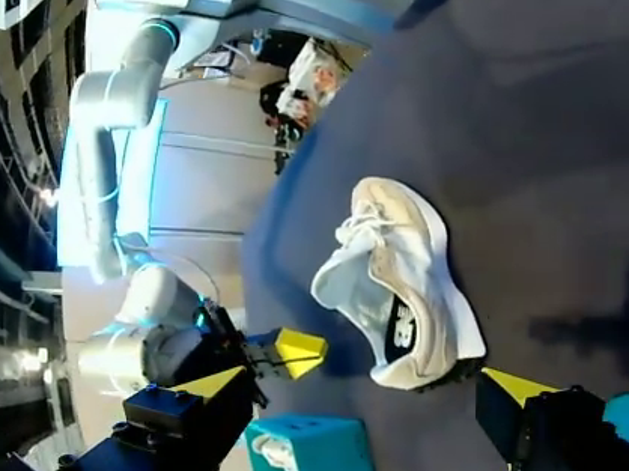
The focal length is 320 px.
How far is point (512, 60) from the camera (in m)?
0.295
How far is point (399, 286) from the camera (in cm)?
31.4
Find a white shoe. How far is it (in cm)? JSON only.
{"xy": [385, 277], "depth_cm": 31.6}
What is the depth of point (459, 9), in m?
0.350
